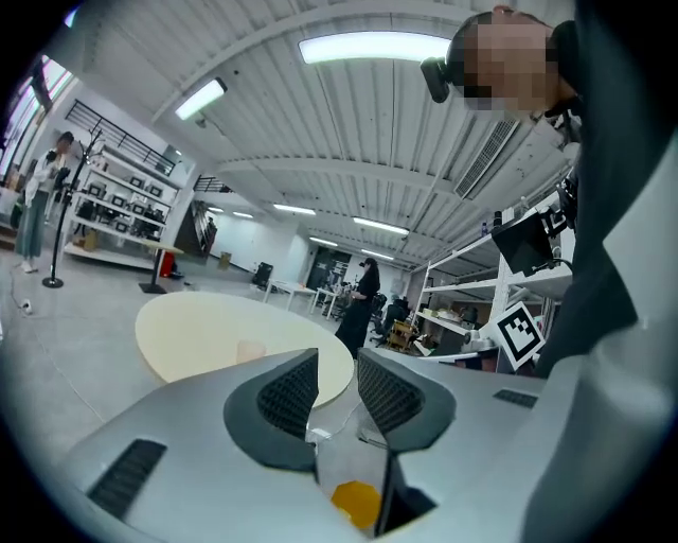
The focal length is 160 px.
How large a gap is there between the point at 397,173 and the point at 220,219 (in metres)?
6.791

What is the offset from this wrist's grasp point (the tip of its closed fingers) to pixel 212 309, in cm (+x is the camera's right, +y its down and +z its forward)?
(-69.6, 16.6, 60.9)

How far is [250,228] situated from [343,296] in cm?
411.1

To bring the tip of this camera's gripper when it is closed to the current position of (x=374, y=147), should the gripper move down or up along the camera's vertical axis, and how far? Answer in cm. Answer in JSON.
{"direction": "up", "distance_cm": 173.4}

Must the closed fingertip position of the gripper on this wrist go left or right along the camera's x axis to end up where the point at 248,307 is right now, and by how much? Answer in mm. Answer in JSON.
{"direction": "left", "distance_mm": 629}

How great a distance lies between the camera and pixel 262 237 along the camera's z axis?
517.3cm

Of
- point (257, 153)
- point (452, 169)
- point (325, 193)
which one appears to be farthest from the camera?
point (325, 193)

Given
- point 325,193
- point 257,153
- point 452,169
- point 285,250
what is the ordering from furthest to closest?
point 285,250 > point 325,193 > point 257,153 > point 452,169

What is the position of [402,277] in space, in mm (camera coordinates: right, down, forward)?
(2016, 277, 4955)

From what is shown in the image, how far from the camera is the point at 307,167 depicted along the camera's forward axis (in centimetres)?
248.7

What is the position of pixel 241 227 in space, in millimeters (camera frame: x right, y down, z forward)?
(-3713, -1559, 5383)

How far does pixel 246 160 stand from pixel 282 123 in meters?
1.692

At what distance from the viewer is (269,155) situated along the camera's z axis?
2629mm

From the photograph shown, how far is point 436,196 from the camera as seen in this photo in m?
2.383

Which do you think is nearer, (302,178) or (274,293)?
(302,178)

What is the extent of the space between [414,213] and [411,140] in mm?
1800

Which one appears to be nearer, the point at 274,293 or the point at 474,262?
the point at 474,262

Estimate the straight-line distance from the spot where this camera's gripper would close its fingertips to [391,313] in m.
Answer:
3.526

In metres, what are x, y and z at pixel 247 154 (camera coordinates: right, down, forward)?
(-1.941, -2.416, 2.671)

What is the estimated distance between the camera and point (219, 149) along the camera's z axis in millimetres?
2541

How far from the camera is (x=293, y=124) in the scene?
179.2cm

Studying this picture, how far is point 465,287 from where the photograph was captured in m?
1.358

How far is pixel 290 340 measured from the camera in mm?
754

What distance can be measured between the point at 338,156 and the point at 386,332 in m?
3.584

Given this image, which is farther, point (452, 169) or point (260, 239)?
point (260, 239)

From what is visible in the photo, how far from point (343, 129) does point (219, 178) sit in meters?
3.731

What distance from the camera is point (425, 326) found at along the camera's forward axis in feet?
10.932
